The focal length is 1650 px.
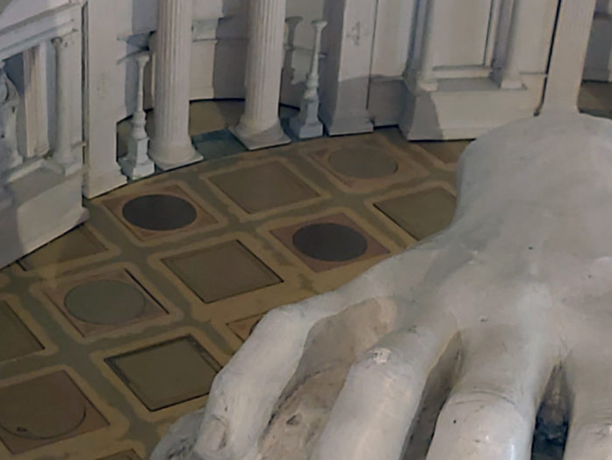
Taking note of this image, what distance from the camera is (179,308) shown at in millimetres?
11895

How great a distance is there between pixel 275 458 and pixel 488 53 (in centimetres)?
769

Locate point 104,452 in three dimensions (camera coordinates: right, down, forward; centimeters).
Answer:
(-126, 139, 1033)

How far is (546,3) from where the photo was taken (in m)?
14.9

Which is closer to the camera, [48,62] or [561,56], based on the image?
[48,62]

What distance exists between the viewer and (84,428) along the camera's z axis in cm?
1054

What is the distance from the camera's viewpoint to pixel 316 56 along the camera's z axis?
48.0 feet

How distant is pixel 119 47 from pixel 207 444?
21.5ft

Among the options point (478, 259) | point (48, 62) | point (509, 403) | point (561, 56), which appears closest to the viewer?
point (509, 403)

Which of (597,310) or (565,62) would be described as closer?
(597,310)

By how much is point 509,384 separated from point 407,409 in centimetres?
46

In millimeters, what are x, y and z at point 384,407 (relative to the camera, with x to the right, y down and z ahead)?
(341, 775, 7196)

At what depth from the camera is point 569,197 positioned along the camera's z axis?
9028 millimetres

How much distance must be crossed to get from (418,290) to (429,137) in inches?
262

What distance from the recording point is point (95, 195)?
13.3 meters

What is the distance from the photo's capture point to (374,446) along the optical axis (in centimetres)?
709

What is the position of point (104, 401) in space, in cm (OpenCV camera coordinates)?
(-133, 113, 1083)

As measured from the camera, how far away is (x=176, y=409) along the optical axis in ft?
35.3

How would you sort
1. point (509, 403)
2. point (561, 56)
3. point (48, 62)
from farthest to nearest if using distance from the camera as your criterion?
point (561, 56) → point (48, 62) → point (509, 403)

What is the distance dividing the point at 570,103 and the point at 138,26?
404 cm

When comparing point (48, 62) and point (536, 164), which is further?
point (48, 62)

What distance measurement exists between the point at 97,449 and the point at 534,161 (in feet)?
10.8

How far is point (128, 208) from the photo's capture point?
43.3 ft
